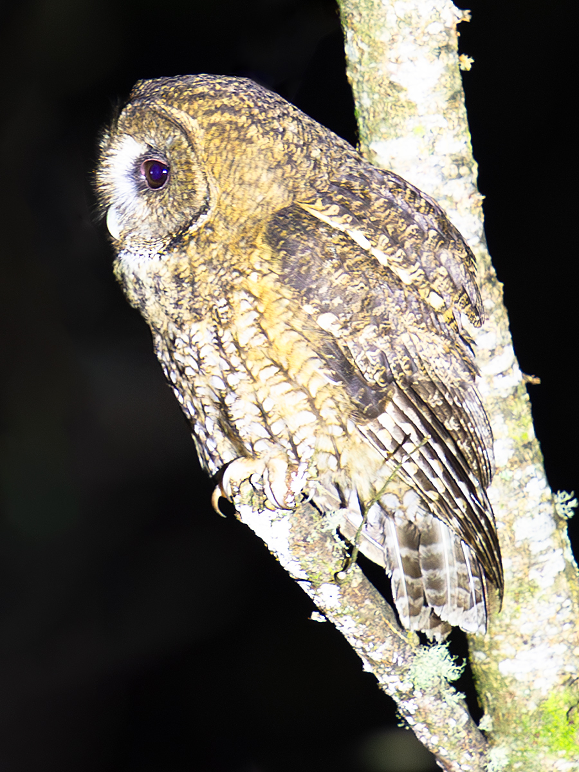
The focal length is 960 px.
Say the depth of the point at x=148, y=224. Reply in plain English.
Maybe 50.5 centimeters.
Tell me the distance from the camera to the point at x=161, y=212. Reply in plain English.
The point at x=161, y=212 sits about 49.7 centimeters away.
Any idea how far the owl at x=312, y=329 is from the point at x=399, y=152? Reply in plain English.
Approximately 15.3 centimeters.
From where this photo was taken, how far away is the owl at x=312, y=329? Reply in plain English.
Somewhere near 48.6 centimeters.
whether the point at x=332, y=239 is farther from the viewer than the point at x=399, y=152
No.
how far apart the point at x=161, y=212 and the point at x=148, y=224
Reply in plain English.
My estimate is 1.3 centimeters.
